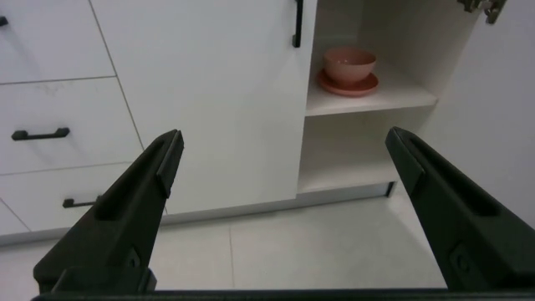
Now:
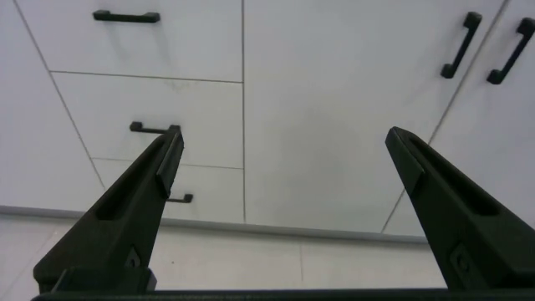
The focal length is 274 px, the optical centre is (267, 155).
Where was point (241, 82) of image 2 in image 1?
[114, 76]
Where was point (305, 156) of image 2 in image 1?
[200, 138]
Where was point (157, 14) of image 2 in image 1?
[4, 18]
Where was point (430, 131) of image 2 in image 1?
[304, 97]
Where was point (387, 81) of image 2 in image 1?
[248, 57]
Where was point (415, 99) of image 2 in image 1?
[279, 70]
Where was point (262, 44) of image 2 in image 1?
[121, 37]
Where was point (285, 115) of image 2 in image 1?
[166, 102]
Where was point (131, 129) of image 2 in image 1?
[14, 138]
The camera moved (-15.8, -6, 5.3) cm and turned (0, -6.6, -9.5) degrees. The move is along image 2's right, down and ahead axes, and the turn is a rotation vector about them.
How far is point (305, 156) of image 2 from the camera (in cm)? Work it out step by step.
Match in image 1: (200, 138)
Lens distortion: small
Corrected for the turn = (200, 138) rotated by (0, 6.6, 9.5) degrees = (236, 130)
Shift in x = 236 - 305 = -69 px
Pixels from centre = 236 - 267 = -31 px
Depth = (focal length * move right - pixels from centre * move ahead) / shift = (274 * (-15.8) - (-31) * 5.3) / (-69) = (-4329.2 - (-164.3)) / (-69) = -4164.9 / (-69) = 60.4 cm
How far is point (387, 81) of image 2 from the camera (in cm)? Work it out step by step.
Match in image 1: (248, 57)
Lens distortion: small
Corrected for the turn = (248, 57) rotated by (0, 6.6, 9.5) degrees = (296, 58)
Shift in x = 296 - 387 = -91 px
Pixels from centre = 296 - 267 = 29 px
Depth = (focal length * move right - pixels from centre * move ahead) / shift = (274 * (-15.8) - 29 * 5.3) / (-91) = (-4329.2 - 153.7) / (-91) = -4482.9 / (-91) = 49.3 cm
